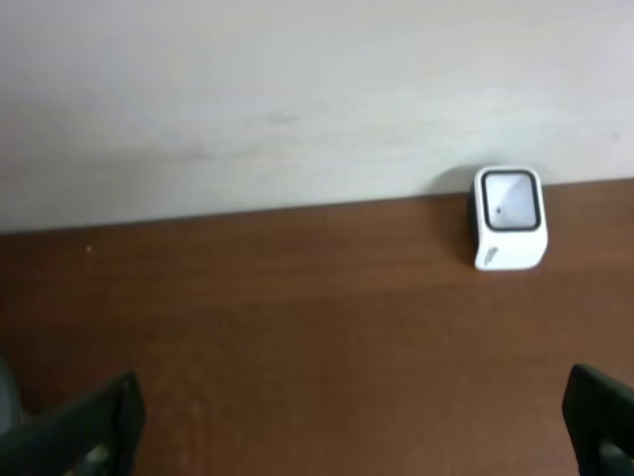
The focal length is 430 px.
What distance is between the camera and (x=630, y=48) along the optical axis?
0.44 m

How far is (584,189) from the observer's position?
633mm

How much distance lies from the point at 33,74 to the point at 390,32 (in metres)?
0.36

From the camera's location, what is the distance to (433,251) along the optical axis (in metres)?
0.60

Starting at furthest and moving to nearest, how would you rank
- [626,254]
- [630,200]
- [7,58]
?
1. [630,200]
2. [626,254]
3. [7,58]

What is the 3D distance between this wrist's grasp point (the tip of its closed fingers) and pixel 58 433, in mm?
54

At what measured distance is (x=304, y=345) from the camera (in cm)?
54.4

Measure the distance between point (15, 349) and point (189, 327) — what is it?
0.719 ft

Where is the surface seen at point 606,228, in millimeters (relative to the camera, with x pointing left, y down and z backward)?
(-428, -15, -594)

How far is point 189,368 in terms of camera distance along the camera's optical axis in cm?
54.3

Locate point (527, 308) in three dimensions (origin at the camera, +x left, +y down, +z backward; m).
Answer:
(-0.277, 0.093, -0.540)

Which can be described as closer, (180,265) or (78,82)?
(78,82)

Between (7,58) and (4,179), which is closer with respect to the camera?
(7,58)

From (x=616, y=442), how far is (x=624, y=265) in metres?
0.61

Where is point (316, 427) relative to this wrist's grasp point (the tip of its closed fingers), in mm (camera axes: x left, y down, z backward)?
(8, 183, -395)

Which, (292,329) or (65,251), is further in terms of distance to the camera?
(65,251)

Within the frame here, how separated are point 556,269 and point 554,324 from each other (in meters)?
0.09

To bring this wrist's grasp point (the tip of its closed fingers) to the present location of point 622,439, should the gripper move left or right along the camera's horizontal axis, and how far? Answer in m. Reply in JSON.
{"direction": "right", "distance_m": 0.046}

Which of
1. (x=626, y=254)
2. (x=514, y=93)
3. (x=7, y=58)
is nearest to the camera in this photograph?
(x=7, y=58)

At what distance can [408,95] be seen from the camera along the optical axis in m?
0.49

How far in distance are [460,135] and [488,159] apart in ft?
0.23

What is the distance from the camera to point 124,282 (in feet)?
2.02

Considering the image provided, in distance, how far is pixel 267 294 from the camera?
23.13 inches

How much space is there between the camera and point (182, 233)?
0.65m

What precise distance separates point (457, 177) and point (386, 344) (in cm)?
26.8

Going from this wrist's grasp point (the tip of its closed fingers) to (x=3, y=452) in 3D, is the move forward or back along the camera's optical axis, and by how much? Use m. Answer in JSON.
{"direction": "back", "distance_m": 0.028}

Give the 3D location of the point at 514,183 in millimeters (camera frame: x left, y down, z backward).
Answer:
(-261, -72, -544)
